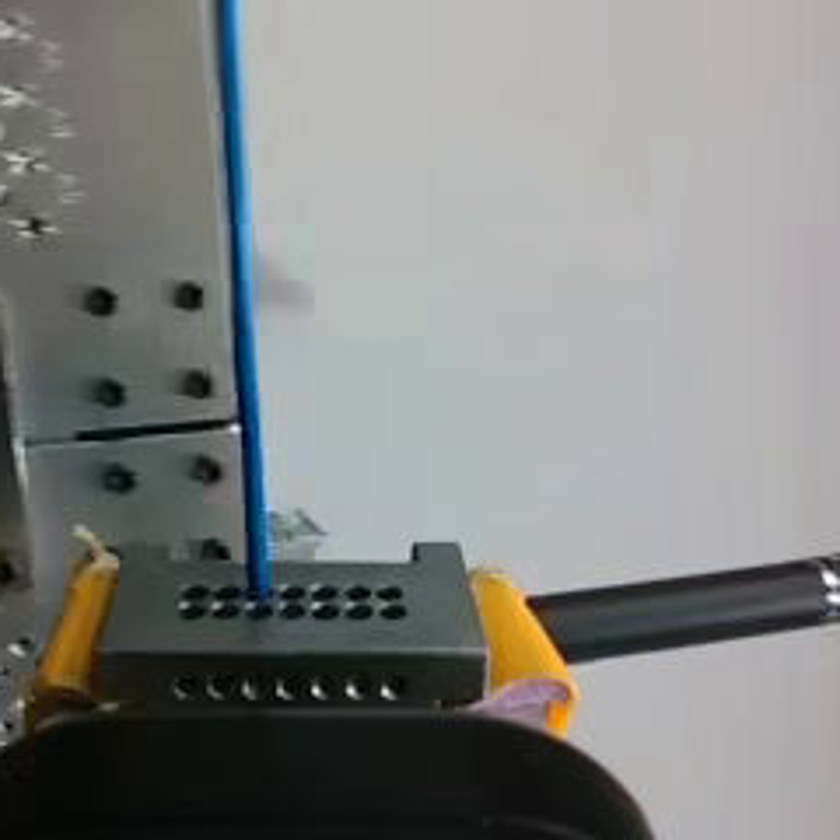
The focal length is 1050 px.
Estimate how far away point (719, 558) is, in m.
0.446
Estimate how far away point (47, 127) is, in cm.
33.5
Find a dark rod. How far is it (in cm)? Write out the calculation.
Pixel: (792, 586)
Endpoints: (771, 566), (780, 632)
Apparent size = √((780 − 771)² + (632 − 566)²) = 67 px
Physical size ≈ 2.8 cm
Depth = focal length × physical size ÷ apparent size = 1050 × 2.8 ÷ 67 = 43.9 cm
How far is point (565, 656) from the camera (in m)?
0.441
